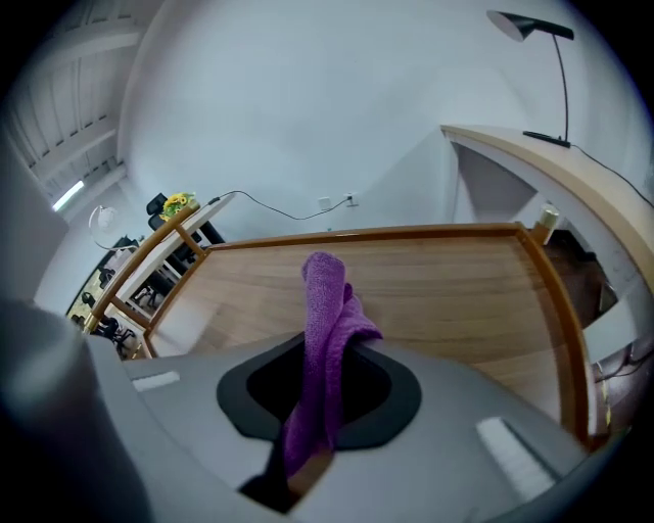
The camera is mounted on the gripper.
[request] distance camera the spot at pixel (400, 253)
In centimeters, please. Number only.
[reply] 16.9
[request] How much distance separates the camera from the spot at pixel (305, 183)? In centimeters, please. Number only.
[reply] 98.2
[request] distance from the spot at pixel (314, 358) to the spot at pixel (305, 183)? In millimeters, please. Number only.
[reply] 1074
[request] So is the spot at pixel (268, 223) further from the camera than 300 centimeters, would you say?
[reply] no
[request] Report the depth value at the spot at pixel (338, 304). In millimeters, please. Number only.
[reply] 97
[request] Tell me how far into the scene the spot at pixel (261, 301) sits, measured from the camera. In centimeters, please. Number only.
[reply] 18.4
